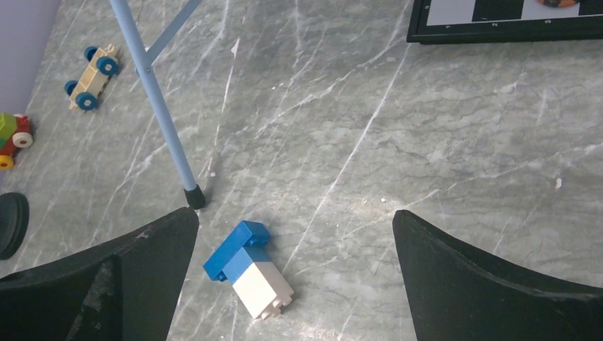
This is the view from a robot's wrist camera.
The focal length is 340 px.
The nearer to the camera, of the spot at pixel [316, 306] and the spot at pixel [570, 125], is the spot at pixel [570, 125].
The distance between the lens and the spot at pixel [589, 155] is 239 mm.
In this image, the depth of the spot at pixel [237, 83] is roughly 417 mm.
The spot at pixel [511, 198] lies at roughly 256 mm from the camera.
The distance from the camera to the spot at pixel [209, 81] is 440 mm.
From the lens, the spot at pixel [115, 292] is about 88 mm away.
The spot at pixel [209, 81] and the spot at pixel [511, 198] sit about 359 mm from each other.
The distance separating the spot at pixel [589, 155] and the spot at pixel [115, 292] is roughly 298 mm.
